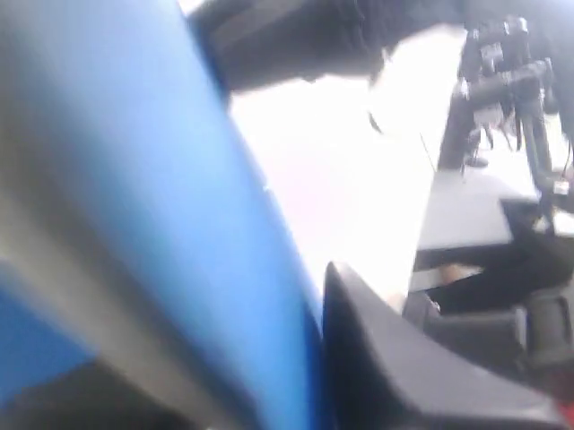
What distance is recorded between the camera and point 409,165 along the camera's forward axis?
24.24 inches

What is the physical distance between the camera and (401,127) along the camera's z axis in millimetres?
629

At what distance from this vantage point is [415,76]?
73.4cm

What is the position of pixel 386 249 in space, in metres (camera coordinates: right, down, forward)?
(0.113, 0.061, 0.497)

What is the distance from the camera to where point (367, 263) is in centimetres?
45.7

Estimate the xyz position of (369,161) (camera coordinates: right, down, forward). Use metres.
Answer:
(0.102, -0.040, 0.530)

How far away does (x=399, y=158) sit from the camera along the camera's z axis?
599mm

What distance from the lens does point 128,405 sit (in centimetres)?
5.4

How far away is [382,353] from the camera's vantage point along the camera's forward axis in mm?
71

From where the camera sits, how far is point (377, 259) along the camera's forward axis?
476 mm

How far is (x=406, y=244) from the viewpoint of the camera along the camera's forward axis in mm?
543
